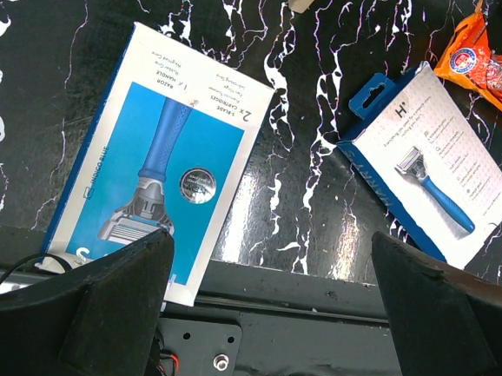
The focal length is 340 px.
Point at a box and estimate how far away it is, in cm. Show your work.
Position in the image: (161, 161)
Endpoints: (86, 137), (233, 193)
Span in pixels = √((233 − 86)² + (193 − 137)²) = 157 px
Physical span ≈ 11.4 cm
Depth = focal length × physical span ÷ span in pixels = 340 × 11.4 ÷ 157 = 24.7 cm
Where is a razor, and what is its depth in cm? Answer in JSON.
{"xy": [412, 166], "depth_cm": 32.2}
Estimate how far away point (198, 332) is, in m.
0.30
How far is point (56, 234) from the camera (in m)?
0.24
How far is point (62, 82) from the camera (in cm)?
26.0
